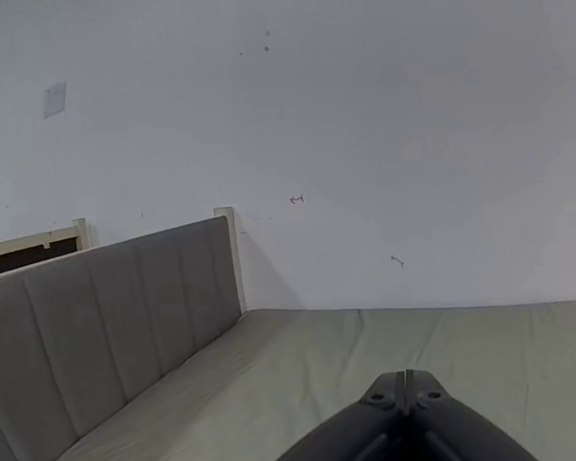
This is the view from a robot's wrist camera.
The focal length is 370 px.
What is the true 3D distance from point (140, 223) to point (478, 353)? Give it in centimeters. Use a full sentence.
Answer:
From point (140, 223) to point (478, 353) it is 137.0 centimetres.
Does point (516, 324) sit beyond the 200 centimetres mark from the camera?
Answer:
no
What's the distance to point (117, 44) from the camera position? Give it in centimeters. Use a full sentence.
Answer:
Point (117, 44) lies at roughly 146.8 centimetres from the camera.
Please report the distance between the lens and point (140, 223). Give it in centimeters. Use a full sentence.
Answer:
From the lens, point (140, 223) is about 154.1 centimetres away.
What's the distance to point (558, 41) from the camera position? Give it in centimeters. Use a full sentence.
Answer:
In camera coordinates, point (558, 41) has a depth of 84.8 centimetres.
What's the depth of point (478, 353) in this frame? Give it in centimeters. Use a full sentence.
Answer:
The distance from the camera to point (478, 353) is 78.0 centimetres.
